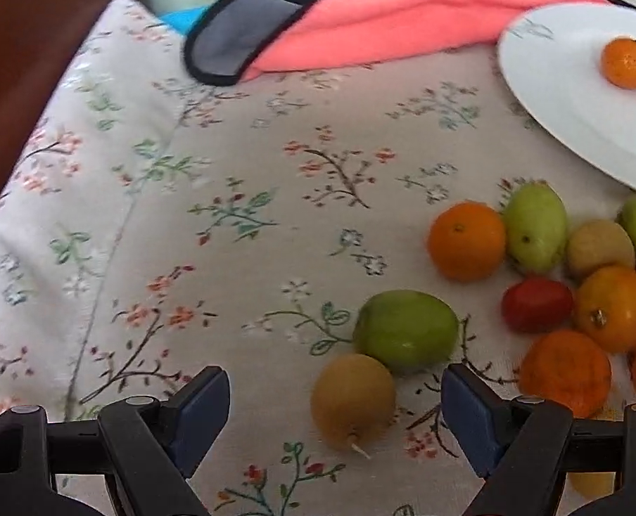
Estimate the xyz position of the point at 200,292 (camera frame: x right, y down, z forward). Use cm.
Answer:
(-4.7, 1.4, 20.7)

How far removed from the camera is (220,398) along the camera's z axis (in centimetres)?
13.3

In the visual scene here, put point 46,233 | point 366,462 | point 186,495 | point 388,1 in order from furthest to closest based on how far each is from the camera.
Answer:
point 388,1, point 46,233, point 366,462, point 186,495

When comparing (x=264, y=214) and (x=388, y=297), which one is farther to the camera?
(x=264, y=214)

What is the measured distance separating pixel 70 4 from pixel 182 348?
0.225 m

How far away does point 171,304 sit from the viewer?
204 millimetres

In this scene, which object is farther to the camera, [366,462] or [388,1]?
[388,1]

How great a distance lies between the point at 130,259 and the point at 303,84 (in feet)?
0.473

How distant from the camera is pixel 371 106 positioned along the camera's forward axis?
0.275m

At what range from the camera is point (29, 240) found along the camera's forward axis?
0.201 metres

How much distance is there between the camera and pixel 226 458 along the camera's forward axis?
6.49 inches

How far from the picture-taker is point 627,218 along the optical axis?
18.7 cm

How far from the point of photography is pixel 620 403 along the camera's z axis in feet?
0.524

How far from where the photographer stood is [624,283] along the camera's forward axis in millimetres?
159

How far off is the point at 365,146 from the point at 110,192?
12.8cm

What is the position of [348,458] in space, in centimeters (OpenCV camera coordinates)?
(0.9, 6.5, 16.1)

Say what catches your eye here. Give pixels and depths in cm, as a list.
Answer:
- green fruit (406,330): 16.4 cm
- white plate (584,116): 24.6 cm
- floral cloth (211,214): 23.4 cm
- pink towel (408,17): 29.6 cm
- brown fruit (353,401): 15.3 cm

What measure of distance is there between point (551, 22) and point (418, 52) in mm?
95
